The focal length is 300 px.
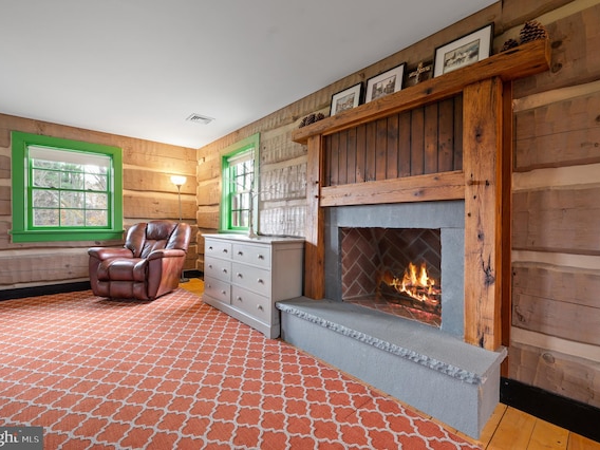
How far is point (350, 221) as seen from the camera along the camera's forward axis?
259cm

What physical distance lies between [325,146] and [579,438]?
256 cm

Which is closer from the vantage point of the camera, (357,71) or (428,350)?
(428,350)

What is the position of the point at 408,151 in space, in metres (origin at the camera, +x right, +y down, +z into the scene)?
(0.79, -0.54, 2.15)

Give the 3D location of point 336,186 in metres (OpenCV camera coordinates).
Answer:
(0.33, -0.35, 2.67)

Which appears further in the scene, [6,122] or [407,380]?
[6,122]

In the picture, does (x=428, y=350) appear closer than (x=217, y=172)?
Yes

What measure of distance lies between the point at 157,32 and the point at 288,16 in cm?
100

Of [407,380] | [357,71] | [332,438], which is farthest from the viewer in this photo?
[357,71]

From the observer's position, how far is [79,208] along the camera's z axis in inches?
183

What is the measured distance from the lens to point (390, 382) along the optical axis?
1.85 meters

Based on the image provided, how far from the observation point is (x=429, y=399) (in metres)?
1.66

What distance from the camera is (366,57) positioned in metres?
2.50

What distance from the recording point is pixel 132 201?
501cm

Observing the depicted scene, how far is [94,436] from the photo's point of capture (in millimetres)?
1489

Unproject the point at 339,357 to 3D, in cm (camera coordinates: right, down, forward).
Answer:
(30, 98, 219)

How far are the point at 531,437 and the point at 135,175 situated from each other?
560cm

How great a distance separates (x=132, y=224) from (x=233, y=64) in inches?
137

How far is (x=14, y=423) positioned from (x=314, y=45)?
119 inches

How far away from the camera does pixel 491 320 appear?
1689 millimetres

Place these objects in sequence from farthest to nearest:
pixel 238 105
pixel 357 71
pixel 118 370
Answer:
pixel 238 105, pixel 357 71, pixel 118 370

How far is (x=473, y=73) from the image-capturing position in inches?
68.0

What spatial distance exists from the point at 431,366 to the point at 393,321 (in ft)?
1.85
